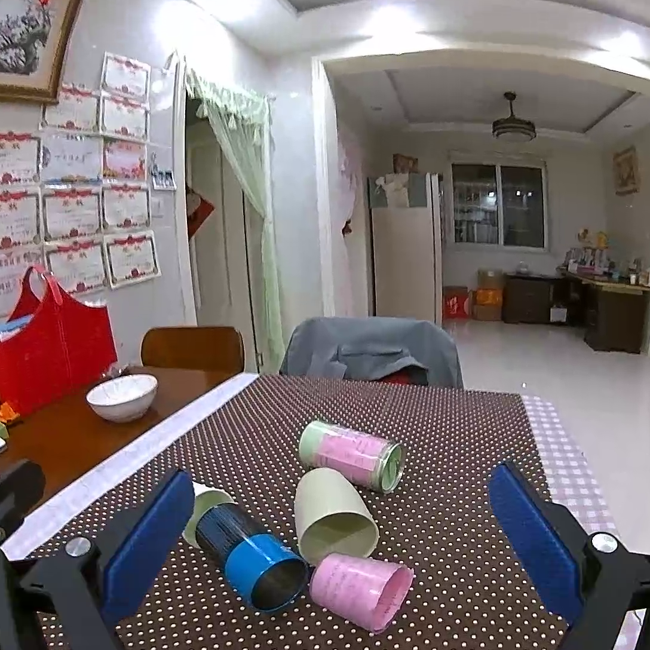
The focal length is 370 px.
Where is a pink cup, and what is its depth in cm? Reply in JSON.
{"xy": [367, 592], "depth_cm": 25.1}
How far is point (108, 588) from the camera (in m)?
0.06
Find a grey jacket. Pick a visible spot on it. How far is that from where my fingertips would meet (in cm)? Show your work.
Where the fingertips would meet: pixel (343, 468), depth ≈ 12.9 cm
Grey jacket: pixel (331, 347), depth ≈ 106.1 cm
Ahead = object depth - fingertip depth = 106.1 - 12.9 = 93.2 cm
Right of the fingertips ≈ -2.7 cm
Down from the fingertips ≈ -9.2 cm
Total distance = √(ahead² + right² + down²) = √(93.2² + (-2.7)² + (-9.2)²) = 93.7 cm
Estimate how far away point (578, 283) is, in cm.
370.8
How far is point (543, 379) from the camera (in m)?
2.53
